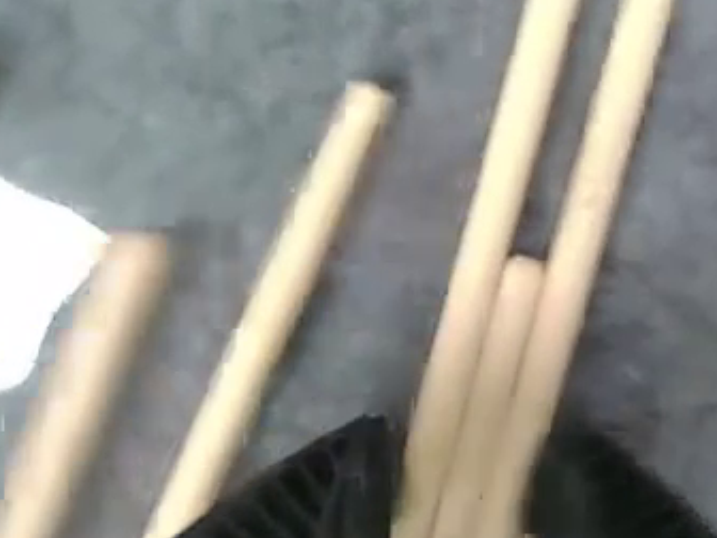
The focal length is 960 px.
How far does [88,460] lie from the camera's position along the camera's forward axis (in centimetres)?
12.9

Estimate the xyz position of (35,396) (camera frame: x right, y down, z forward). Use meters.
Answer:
(-0.041, 0.016, 0.128)

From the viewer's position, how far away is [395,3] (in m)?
0.114

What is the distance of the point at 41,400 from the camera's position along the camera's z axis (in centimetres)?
12.8

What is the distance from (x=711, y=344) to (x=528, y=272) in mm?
26

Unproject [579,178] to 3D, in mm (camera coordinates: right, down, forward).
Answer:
(26, -11, 113)

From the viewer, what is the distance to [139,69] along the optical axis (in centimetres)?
11.9

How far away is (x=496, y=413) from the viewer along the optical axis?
0.119 metres

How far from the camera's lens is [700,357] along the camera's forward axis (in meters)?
0.119

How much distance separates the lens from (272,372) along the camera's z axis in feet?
0.409

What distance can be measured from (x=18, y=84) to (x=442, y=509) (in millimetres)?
73

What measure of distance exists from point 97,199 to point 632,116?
0.065 meters

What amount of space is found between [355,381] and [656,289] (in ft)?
0.132

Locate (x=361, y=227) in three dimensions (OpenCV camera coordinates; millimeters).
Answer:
(0, -5, 120)

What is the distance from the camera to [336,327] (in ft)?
0.403

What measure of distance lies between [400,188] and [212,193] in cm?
2.3

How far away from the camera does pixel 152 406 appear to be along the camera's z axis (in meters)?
0.127

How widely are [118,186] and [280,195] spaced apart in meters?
0.020
